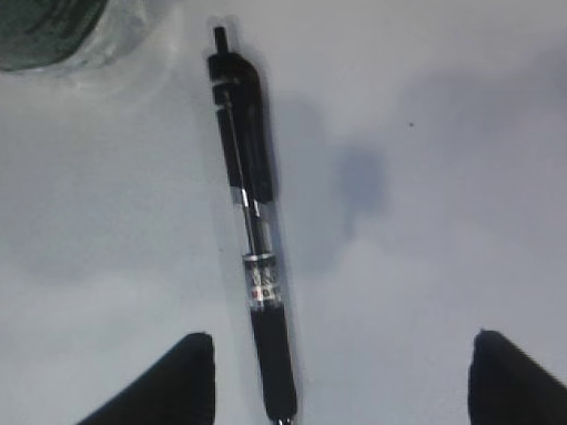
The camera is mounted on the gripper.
From the end effector fingertips to the pen it is 10.3 centimetres.
Looking through the wrist camera, the vertical separation between the gripper's forward line and the green label is 7.2 centimetres up.
The left/right gap between the gripper fingers and the green label measures 7.3 centimetres to the left.
The green label sits 13.0 centimetres from the camera.
